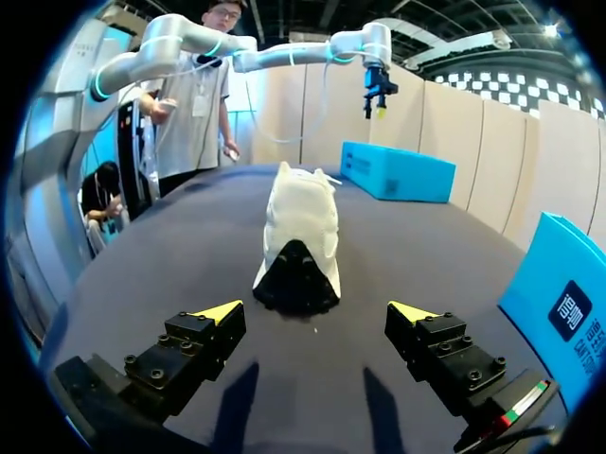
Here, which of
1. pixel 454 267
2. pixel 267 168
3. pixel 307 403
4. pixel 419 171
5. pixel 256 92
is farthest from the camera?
pixel 256 92

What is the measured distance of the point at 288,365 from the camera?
0.434ft

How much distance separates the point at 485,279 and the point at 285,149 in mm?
1993

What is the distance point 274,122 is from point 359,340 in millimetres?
2075

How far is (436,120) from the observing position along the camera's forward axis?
178.3cm

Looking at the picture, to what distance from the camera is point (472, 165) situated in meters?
1.775

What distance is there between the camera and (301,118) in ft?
5.737

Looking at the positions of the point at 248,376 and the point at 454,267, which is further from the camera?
the point at 454,267

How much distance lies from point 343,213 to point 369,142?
168.5cm

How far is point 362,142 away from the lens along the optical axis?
5.920 feet

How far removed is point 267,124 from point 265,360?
6.869 ft

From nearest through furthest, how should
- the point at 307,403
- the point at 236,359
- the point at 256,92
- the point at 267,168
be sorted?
the point at 307,403 < the point at 236,359 < the point at 267,168 < the point at 256,92

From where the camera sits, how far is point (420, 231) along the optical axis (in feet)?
1.204

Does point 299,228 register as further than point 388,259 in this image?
No

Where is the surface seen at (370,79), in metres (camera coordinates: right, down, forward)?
(0.176, -0.498, 0.491)

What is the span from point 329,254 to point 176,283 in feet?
0.619

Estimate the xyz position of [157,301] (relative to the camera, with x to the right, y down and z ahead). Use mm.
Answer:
(-180, 78, 163)

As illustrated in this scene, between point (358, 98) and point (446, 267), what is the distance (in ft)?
6.337

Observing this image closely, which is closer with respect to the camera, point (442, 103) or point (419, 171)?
point (419, 171)

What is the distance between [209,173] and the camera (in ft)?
2.536

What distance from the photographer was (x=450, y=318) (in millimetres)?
71

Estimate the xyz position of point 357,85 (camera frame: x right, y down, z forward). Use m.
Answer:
(0.401, -1.450, 1.544)

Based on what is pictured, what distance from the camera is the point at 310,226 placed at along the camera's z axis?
0.153 meters
